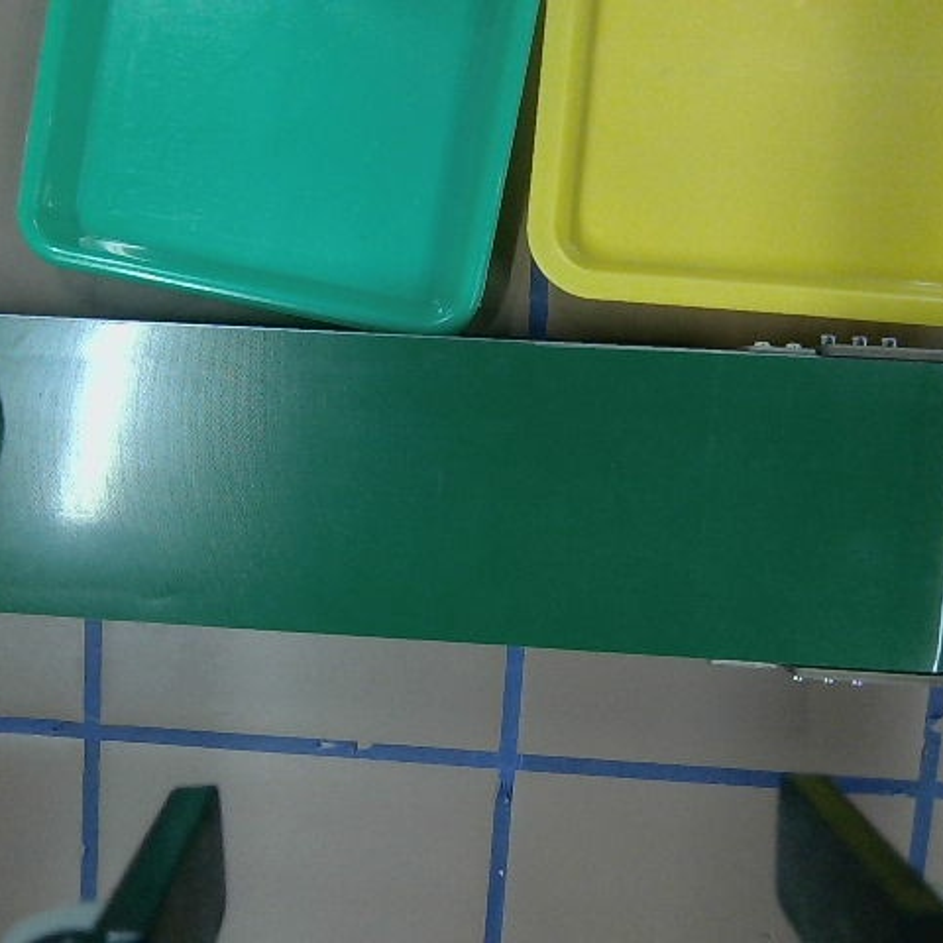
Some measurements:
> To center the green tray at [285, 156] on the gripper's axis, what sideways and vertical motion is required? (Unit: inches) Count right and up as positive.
(-3.5, 7.5)
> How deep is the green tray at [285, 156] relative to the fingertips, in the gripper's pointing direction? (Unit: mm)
362
